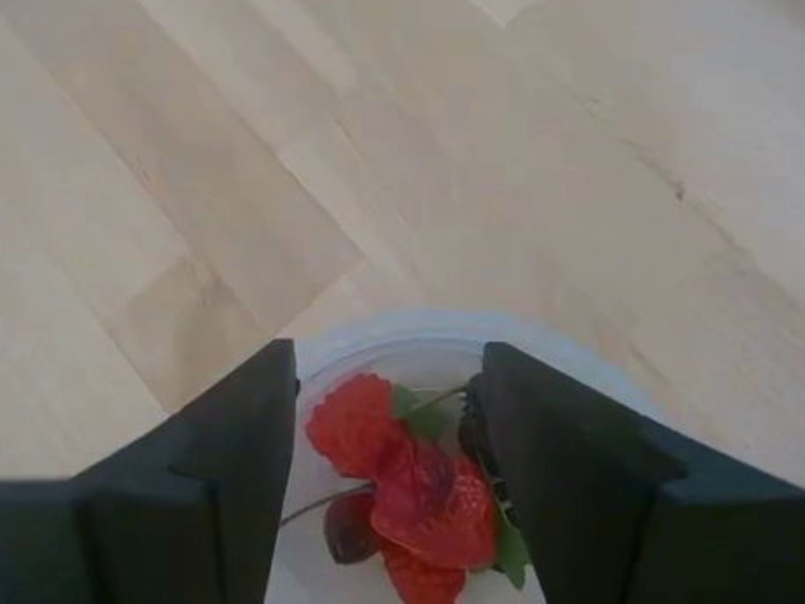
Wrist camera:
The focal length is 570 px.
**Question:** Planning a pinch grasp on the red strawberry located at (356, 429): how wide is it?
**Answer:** 25 mm

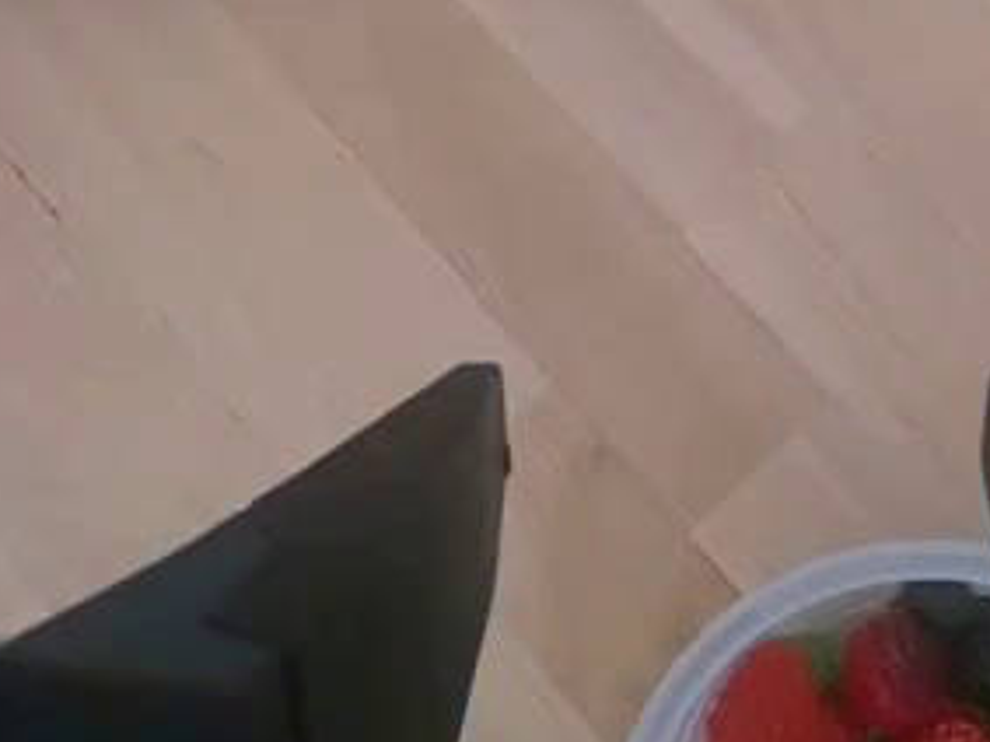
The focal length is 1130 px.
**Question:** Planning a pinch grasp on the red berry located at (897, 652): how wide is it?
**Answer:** 21 mm

